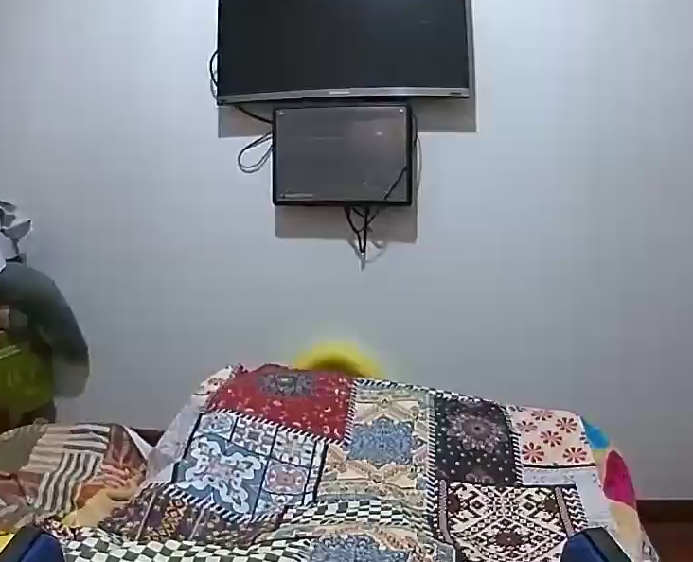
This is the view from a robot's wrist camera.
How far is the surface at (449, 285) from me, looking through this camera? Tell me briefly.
Close to 169 centimeters.
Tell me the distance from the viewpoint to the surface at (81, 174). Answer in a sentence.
It's about 182 centimeters away.
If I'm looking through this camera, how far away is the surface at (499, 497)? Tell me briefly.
Roughly 81 centimeters.
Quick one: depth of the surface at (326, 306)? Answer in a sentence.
That's 175 centimeters.
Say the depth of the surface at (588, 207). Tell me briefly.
Looks like 160 centimeters.
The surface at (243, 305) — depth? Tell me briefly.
Roughly 179 centimeters.
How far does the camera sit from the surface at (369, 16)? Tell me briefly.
157 centimeters from the camera.
